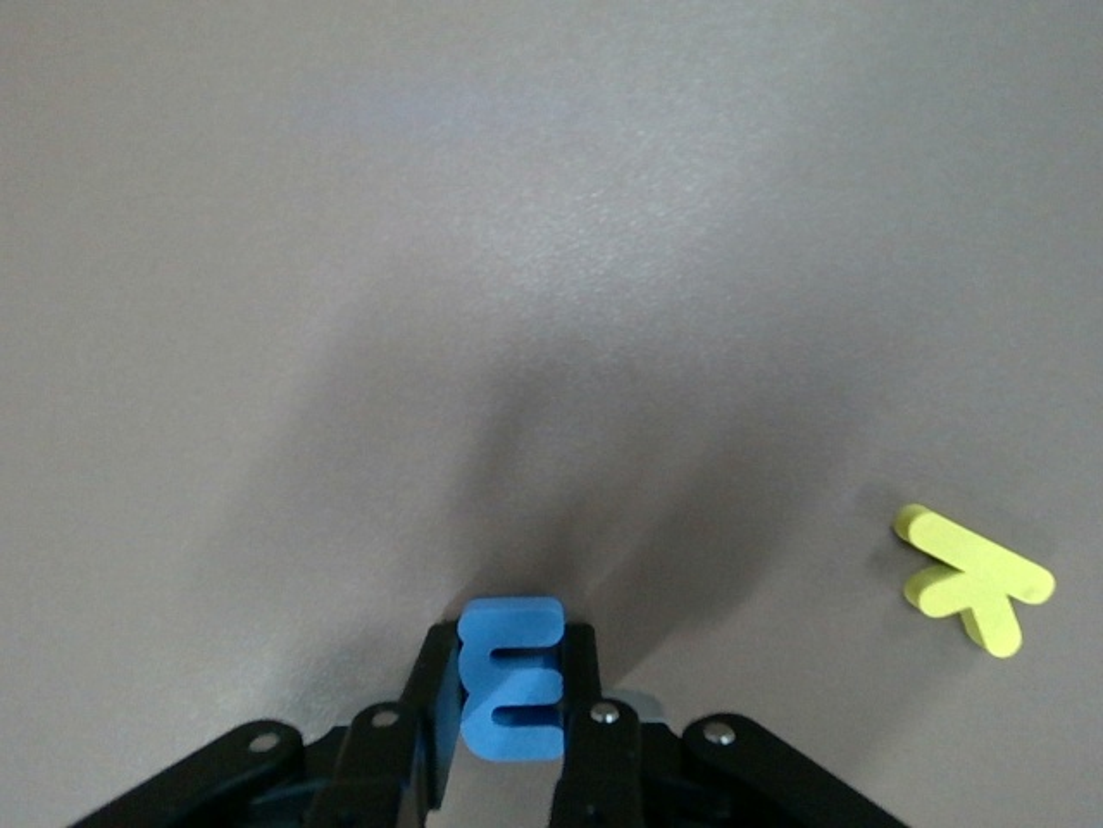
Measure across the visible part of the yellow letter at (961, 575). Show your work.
True size: about 2.0 cm
Edges: (937, 616), (985, 536)
Apparent size = sqrt((985 - 937)^2 + (616 - 536)^2) = 93 px
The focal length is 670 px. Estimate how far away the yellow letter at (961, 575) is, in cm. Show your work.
Distance from the camera = focal length * true size / apparent size = 670 * 2.0 / 93 = 14.4 cm
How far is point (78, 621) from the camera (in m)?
0.161
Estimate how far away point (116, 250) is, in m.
0.152
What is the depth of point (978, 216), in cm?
14.1
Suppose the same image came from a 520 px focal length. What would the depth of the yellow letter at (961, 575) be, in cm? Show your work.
Distance from the camera = focal length * true size / apparent size = 520 * 2.0 / 93 = 11.2 cm
